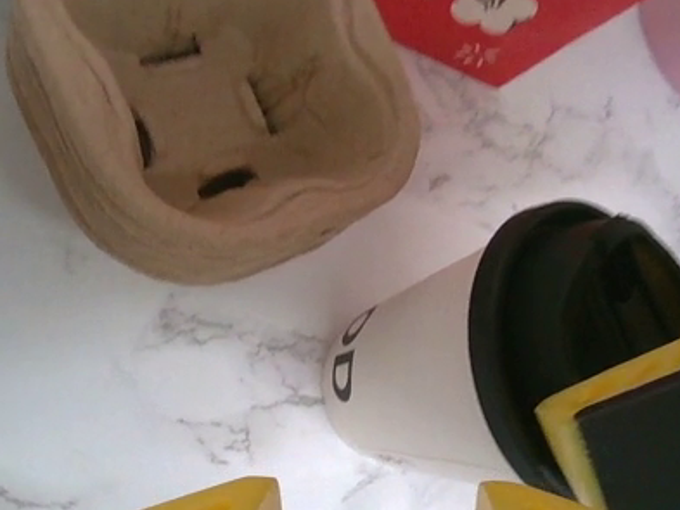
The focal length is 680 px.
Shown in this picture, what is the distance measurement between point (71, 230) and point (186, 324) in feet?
0.163

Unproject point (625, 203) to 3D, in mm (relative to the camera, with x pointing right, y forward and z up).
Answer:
(168, 393, 30)

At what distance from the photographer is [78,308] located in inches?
9.01

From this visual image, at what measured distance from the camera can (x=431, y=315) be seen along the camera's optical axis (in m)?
0.198

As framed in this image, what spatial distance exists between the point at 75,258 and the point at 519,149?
230 millimetres

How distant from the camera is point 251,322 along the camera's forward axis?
10.15 inches

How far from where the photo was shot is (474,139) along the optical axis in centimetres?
34.2

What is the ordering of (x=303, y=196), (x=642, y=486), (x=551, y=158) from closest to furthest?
(x=642, y=486) < (x=303, y=196) < (x=551, y=158)

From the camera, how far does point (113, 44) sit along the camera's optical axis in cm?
21.5

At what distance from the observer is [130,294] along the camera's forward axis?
0.239m

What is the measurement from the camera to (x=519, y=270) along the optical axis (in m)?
0.173

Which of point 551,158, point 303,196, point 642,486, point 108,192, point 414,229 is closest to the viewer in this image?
point 642,486

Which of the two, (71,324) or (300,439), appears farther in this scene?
(300,439)

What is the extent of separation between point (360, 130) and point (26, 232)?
11.4 centimetres

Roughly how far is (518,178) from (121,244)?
228mm

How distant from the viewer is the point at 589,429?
0.395 ft

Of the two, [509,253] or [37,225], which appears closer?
[509,253]

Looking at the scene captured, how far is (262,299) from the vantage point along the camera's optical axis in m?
0.262

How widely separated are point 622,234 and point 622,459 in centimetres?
7.3

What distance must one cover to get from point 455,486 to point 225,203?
6.44 inches

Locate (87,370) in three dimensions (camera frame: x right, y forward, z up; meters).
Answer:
(-0.083, 0.225, -0.038)

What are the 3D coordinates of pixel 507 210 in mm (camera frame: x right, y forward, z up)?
(85, 342, 22)

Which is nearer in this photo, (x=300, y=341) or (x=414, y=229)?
(x=300, y=341)
